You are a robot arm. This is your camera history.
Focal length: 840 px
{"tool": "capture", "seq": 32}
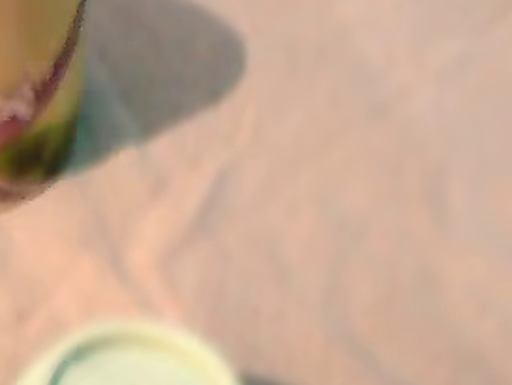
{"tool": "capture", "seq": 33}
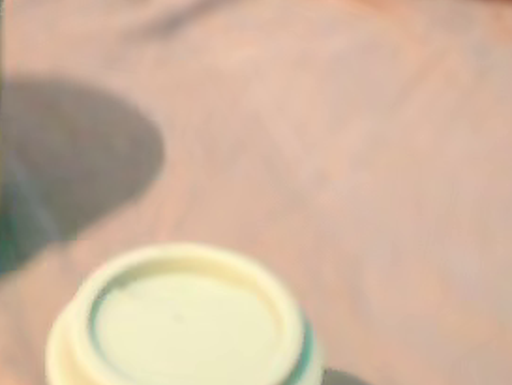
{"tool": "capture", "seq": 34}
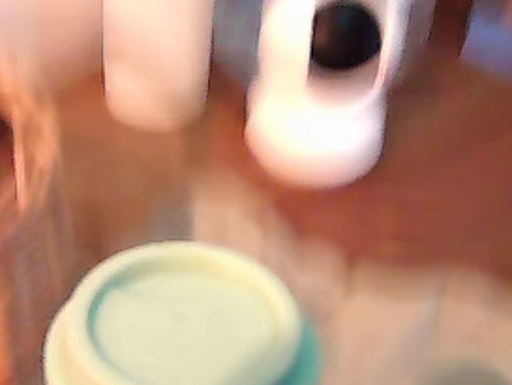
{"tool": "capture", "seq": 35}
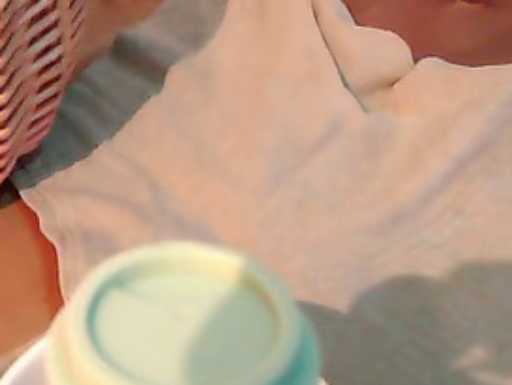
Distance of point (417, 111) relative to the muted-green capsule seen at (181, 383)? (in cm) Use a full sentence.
The vector from the muted-green capsule seen at (181, 383) to point (417, 111) has a length of 27.2 cm.
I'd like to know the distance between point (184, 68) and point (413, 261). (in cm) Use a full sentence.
Measured in 3D, the distance from point (184, 68) to point (413, 261) is 12.5 cm.
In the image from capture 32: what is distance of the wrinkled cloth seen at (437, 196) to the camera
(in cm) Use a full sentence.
Along the camera's viewing axis, the wrinkled cloth seen at (437, 196) is 23.4 cm out.
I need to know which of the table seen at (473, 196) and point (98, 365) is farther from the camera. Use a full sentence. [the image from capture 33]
Between the table seen at (473, 196) and point (98, 365), the one lying at greater depth is the table seen at (473, 196).
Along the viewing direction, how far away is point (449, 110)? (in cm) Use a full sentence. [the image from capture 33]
Measured from the camera, point (449, 110) is 32.0 cm away.
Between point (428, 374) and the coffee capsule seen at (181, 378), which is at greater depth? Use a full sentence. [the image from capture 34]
Measured from the camera, the farther of point (428, 374) and the coffee capsule seen at (181, 378) is point (428, 374).
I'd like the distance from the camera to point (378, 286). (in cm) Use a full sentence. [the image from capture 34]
The camera is separated from point (378, 286) by 44.5 cm.
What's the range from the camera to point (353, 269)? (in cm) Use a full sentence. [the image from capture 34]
The camera depth at point (353, 269) is 46.7 cm.
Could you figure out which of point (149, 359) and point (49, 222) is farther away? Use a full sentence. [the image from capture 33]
Depth comparison of point (149, 359) and point (49, 222): the farther is point (49, 222).
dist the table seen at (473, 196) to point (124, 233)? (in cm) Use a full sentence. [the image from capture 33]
In the real scene, the table seen at (473, 196) and point (124, 233) are separated by 11.3 cm, point to point.
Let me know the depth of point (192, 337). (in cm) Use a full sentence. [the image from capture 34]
From the look of it, point (192, 337) is 10.5 cm from the camera.
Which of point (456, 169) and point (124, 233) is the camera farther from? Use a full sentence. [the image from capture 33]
Of the pair point (456, 169) and point (124, 233), the one farther out is point (456, 169).
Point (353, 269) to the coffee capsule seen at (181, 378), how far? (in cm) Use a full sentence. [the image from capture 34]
The straight-line distance between point (353, 269) and the coffee capsule seen at (181, 378) is 37.4 cm.
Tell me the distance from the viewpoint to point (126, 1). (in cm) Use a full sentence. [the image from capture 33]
The distance from the camera to point (126, 1) is 35.3 cm.
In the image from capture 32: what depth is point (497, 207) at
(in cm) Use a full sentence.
Point (497, 207) sits 23.5 cm from the camera.
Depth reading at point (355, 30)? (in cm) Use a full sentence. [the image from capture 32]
From the look of it, point (355, 30) is 30.2 cm from the camera.
